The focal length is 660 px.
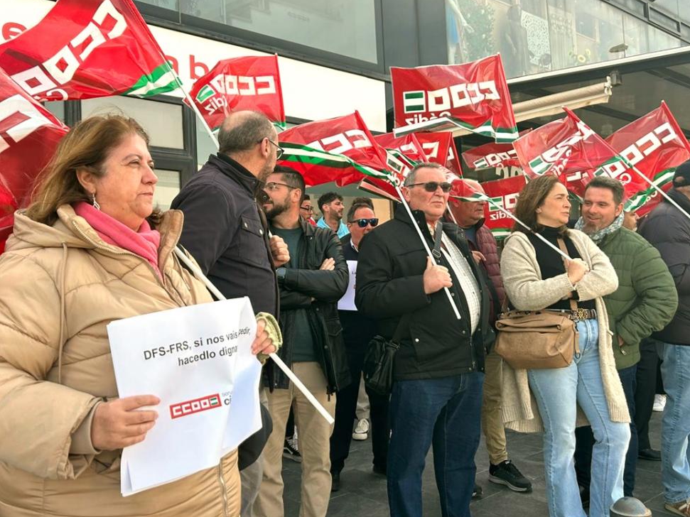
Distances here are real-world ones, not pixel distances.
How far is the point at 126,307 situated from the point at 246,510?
169cm

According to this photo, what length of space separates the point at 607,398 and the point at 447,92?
10.5 feet

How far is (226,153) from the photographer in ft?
10.1

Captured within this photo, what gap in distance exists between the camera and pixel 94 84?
3.01 metres

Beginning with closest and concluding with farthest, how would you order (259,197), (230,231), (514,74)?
1. (230,231)
2. (259,197)
3. (514,74)

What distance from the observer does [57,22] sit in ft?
9.64

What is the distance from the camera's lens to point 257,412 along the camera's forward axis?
208cm

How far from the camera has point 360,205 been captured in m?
6.22

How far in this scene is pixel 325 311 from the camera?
155 inches

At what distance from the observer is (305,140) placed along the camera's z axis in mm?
5311

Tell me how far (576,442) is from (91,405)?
384 cm

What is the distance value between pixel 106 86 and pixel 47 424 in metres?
1.97

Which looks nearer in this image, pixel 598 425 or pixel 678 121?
pixel 598 425

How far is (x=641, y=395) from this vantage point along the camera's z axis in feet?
17.7

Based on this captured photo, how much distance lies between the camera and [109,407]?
158 centimetres

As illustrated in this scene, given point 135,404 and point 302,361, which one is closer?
point 135,404

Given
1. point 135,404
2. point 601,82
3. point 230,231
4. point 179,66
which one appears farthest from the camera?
point 601,82

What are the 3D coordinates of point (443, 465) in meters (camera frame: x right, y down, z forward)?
(0.55, 1.17, 3.76)

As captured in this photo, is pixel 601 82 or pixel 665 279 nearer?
pixel 665 279

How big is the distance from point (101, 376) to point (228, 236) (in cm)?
120

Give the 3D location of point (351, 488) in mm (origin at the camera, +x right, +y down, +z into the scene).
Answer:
(45, 1691, 4886)

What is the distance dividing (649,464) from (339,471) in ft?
8.25

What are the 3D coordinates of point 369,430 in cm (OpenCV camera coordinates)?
(25, 174, 670)
